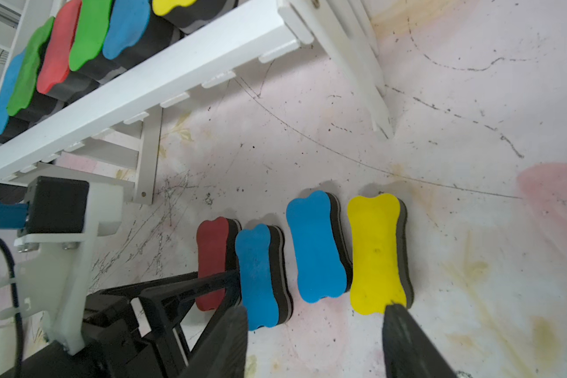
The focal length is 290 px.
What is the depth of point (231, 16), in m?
0.13
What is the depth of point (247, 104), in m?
0.31
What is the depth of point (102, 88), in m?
0.17
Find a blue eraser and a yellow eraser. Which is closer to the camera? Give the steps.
Blue eraser: pixel (323, 262), depth ≈ 20.8 cm
Yellow eraser: pixel (381, 285), depth ≈ 18.5 cm
Compare the depths: 18.5 < 20.8
Closer: yellow eraser
